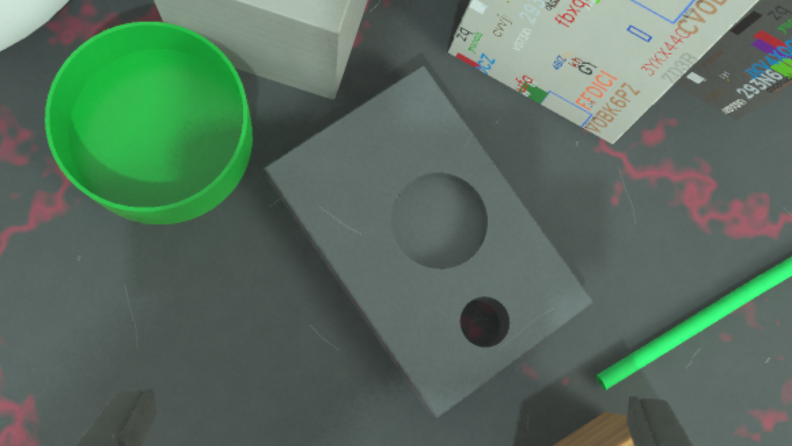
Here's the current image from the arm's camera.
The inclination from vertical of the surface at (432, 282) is 90°.
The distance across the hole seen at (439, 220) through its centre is 1.1 inches.
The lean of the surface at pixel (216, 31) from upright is 0°.
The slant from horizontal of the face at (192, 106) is 0°.
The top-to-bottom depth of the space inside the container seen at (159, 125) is 0.7 inches.
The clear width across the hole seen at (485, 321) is 0.6 inches.
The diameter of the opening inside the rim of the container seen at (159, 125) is 2.0 inches.
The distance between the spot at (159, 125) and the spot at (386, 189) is 2.7 inches.
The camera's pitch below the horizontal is 79°.
